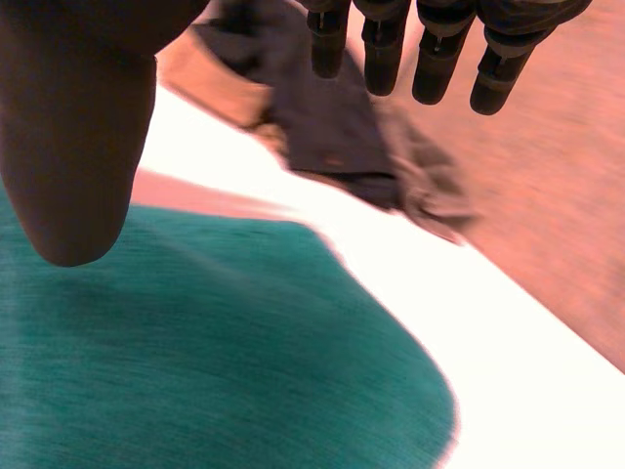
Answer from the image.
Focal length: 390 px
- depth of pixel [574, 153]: 61.8 centimetres
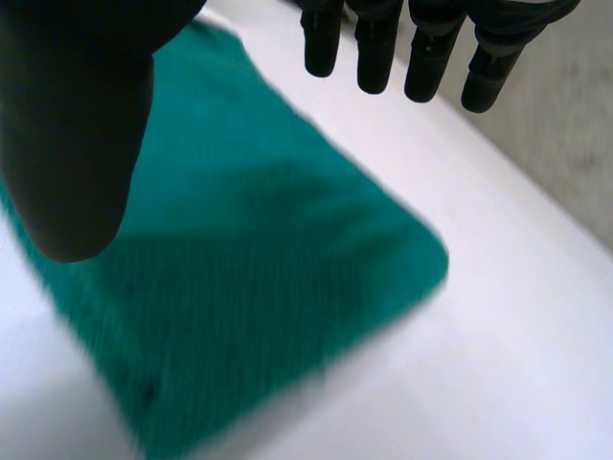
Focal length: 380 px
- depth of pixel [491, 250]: 34.7 centimetres
